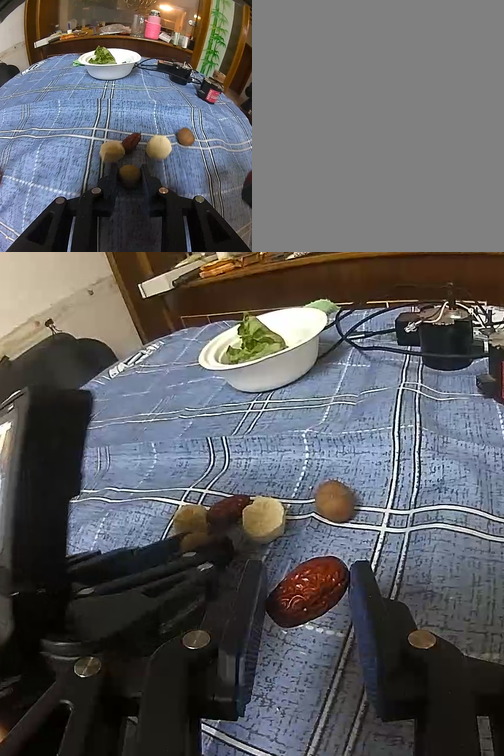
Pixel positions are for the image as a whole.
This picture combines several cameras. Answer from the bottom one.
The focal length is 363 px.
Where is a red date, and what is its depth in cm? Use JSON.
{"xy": [307, 591], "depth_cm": 11.3}
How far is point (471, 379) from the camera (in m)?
0.32
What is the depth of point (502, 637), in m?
0.14
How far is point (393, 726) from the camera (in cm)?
12.6
